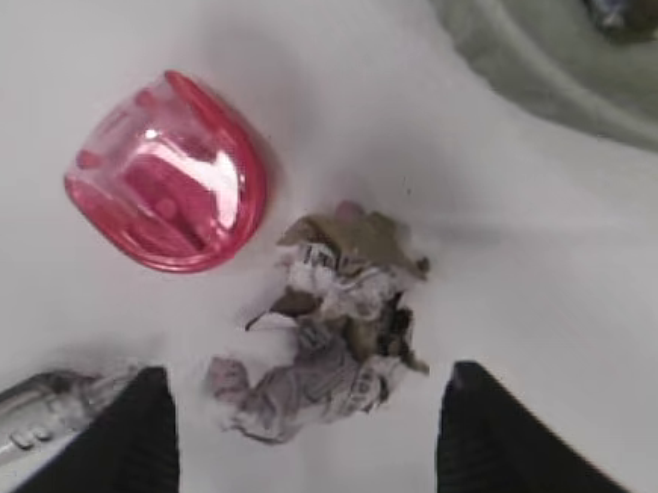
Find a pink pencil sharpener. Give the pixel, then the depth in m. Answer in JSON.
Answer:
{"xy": [168, 171], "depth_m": 0.158}

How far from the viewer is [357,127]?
0.170 metres

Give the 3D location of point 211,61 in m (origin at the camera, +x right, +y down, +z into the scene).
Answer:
(-0.027, -0.043, 0.169)

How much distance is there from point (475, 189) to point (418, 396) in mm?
50

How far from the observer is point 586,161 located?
0.168 meters

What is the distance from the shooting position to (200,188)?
157 millimetres

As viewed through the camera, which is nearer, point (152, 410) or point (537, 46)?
point (152, 410)

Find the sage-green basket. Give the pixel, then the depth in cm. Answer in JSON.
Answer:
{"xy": [504, 40], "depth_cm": 16.5}

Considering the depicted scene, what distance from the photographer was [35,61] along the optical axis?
17.1 centimetres

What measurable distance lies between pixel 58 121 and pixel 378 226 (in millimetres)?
79

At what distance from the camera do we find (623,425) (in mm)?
175

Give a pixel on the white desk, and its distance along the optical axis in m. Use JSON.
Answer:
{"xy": [6, 32], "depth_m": 0.170}

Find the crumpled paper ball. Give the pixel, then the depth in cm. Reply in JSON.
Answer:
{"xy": [322, 334], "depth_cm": 16.0}

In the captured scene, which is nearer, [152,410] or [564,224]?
[152,410]

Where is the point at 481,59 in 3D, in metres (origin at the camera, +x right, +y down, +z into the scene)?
(0.034, -0.042, 0.167)

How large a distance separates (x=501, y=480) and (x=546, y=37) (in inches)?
4.24

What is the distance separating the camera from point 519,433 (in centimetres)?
9.5

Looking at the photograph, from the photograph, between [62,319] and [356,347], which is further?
[62,319]

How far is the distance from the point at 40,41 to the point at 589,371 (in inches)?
5.82

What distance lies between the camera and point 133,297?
176 mm

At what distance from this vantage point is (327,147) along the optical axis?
171mm
